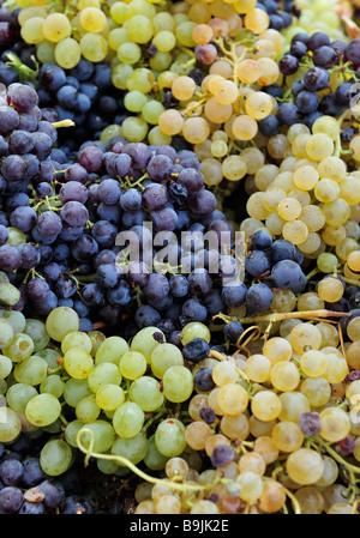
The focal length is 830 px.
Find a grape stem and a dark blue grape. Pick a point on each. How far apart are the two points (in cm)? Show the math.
Grape stem: pixel (285, 316), depth ≈ 45.7 cm
Dark blue grape: pixel (287, 274), depth ≈ 45.6 cm
Gap across the image ≈ 2.3 cm
Depth gap = 45.7 - 45.6 = 0.1 cm
Total distance = √(gap across the image² + depth gap²) = √(2.3² + 0.1²) = 2.3 cm
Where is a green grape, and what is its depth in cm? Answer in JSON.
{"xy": [129, 419], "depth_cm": 41.3}
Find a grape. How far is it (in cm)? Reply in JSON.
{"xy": [171, 437], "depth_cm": 41.6}
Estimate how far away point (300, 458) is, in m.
0.392
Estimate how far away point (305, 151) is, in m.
0.501
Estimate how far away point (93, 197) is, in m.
0.478
